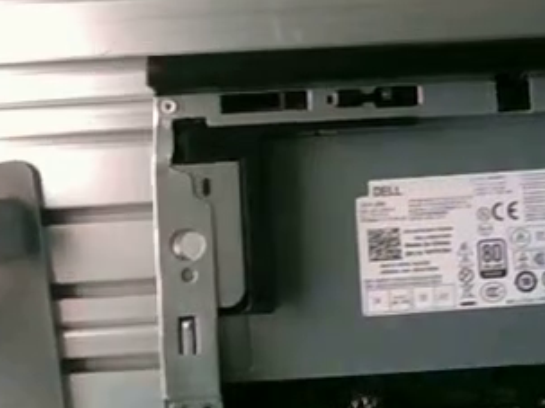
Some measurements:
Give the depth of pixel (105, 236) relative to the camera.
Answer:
Approximately 38.3 cm.
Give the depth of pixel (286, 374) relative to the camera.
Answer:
Approximately 22.6 cm.
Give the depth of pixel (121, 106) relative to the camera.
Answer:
Approximately 38.1 cm.
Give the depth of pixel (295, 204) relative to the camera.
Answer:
Approximately 22.4 cm.
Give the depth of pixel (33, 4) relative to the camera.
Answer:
Approximately 38.0 cm.
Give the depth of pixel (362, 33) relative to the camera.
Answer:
Approximately 37.8 cm.
